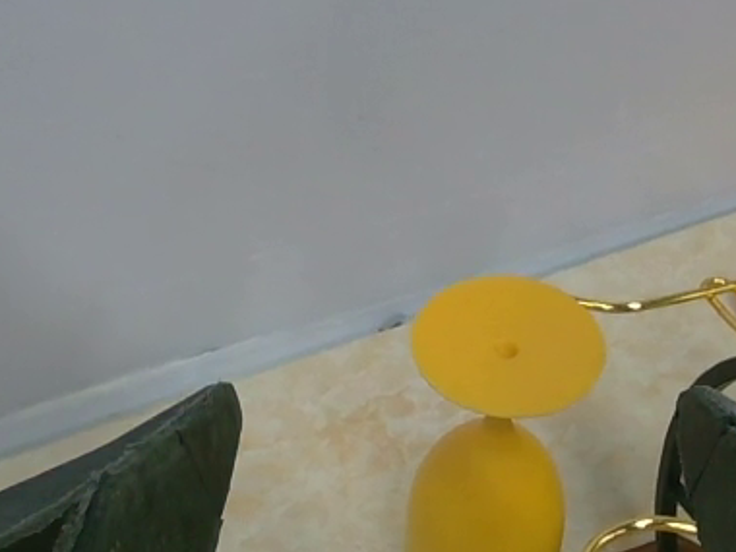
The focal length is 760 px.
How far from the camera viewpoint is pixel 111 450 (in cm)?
11.4

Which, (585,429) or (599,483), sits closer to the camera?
(599,483)

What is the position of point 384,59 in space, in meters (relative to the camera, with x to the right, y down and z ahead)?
(0.013, -0.152, 0.542)

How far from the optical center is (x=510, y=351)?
28.7cm

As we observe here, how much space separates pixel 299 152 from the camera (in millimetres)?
565

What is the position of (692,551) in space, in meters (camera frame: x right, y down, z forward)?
(0.205, 0.174, 0.451)

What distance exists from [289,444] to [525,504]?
286mm

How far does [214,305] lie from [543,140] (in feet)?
1.00

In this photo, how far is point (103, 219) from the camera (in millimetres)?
543

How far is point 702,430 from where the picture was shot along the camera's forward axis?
0.13 metres

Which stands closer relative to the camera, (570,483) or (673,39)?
(570,483)

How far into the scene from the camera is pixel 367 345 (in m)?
0.65

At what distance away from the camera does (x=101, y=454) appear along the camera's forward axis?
112 mm

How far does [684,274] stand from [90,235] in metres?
0.51

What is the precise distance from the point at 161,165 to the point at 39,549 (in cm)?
47.3

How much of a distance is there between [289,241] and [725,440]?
51.3cm

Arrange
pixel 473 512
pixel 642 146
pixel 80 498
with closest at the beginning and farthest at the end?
1. pixel 80 498
2. pixel 473 512
3. pixel 642 146

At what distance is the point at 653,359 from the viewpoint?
61.0cm

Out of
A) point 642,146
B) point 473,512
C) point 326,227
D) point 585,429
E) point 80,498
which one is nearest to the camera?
point 80,498

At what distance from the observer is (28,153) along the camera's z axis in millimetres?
498

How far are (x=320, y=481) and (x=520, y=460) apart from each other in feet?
0.85

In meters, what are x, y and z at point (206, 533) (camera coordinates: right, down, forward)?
(-0.028, 0.045, 0.133)
